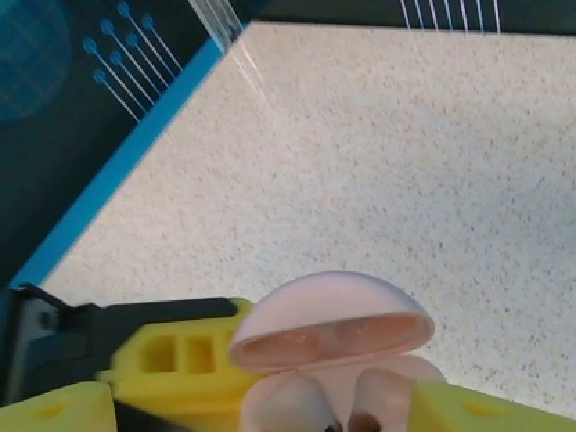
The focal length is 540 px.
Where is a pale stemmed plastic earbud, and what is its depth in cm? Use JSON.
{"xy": [295, 413], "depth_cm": 12.3}
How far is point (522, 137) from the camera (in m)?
0.501
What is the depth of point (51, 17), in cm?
69.1
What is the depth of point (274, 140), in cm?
65.2
